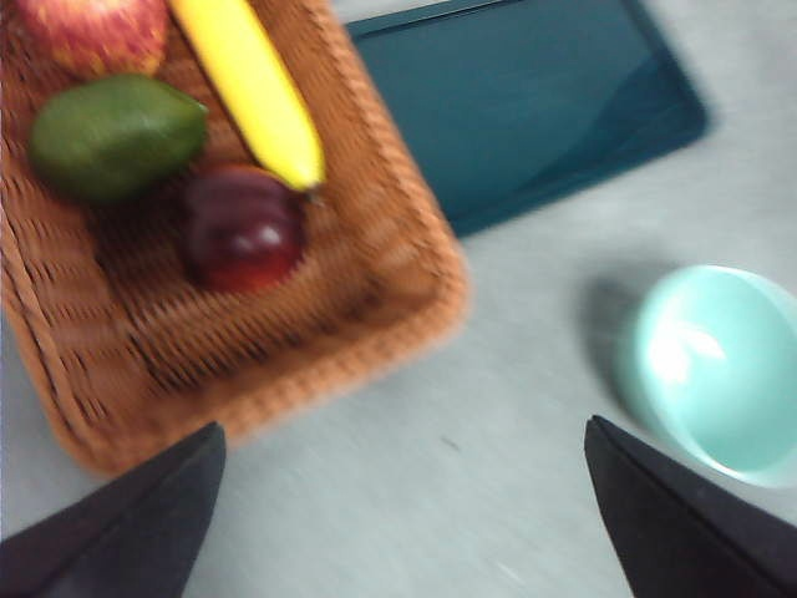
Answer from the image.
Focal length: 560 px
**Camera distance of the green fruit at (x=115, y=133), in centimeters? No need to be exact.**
27 cm

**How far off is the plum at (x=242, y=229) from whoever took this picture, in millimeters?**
261 mm

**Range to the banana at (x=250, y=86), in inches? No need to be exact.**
12 in

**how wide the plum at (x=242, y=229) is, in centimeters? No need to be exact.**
6 cm

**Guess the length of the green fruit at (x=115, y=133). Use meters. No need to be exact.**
0.08 m

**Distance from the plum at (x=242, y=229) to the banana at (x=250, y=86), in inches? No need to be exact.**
4 in

